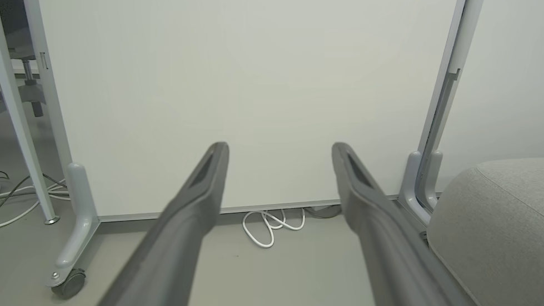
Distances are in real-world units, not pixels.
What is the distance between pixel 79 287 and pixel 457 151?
1.128m

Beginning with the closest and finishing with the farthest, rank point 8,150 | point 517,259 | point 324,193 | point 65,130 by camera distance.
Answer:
point 517,259, point 65,130, point 324,193, point 8,150

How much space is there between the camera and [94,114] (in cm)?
65.7

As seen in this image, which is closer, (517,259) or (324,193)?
(517,259)

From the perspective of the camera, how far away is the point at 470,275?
20.77 inches

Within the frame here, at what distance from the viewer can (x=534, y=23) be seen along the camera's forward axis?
2.220ft

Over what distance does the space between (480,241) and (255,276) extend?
0.512 m

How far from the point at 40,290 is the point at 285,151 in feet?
2.226

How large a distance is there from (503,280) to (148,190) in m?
0.814

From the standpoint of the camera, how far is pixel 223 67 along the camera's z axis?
64.5 centimetres

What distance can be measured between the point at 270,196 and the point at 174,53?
477mm

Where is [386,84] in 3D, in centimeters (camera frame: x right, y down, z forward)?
(31.7, -19.0, 72.0)

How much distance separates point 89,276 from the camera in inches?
27.83

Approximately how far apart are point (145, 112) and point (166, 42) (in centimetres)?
17.7

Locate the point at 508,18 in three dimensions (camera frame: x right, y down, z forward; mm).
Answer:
(653, -370, 665)

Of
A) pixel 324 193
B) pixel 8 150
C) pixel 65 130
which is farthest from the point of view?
pixel 8 150

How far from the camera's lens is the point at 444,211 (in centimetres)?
60.9

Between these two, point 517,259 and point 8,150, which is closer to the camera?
point 517,259

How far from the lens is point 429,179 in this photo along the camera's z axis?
0.887 m

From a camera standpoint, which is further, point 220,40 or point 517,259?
point 220,40

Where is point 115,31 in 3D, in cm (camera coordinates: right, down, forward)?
(-33.7, -26.2, 58.1)

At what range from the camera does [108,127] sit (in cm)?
67.6

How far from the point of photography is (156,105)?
26.25 inches
